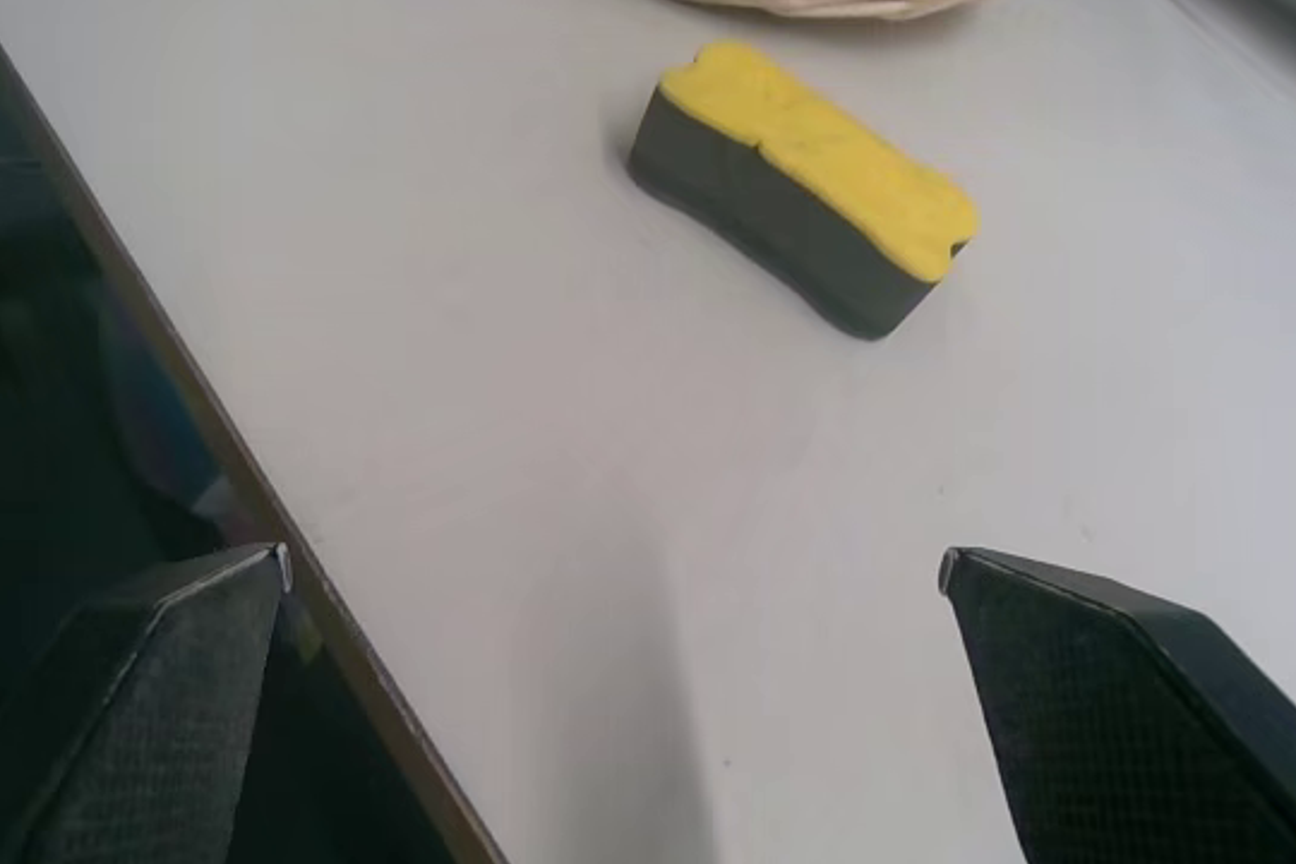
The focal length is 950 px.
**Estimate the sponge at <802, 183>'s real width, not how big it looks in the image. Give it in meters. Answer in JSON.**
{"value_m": 0.037}

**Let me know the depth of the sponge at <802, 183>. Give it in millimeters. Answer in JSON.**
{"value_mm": 199}

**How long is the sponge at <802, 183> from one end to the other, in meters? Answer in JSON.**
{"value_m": 0.072}

